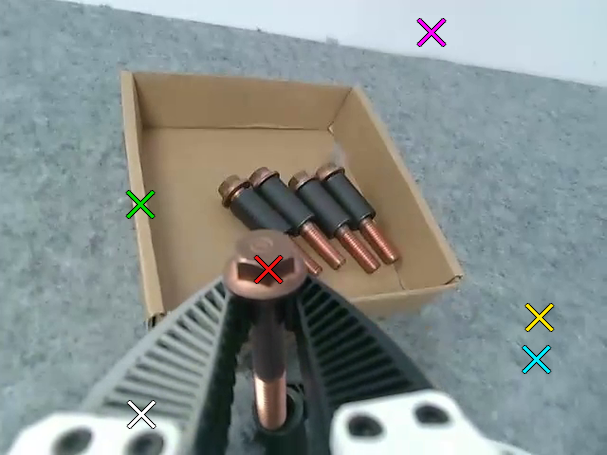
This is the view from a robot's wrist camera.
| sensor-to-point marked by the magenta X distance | 442 millimetres |
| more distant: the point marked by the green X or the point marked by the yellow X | the point marked by the yellow X |
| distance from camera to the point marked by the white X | 78 millimetres |
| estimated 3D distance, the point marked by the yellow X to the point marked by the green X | 251 millimetres |
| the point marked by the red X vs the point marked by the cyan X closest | the point marked by the red X |
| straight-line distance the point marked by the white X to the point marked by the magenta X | 463 millimetres |
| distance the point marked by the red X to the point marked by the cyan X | 222 millimetres |
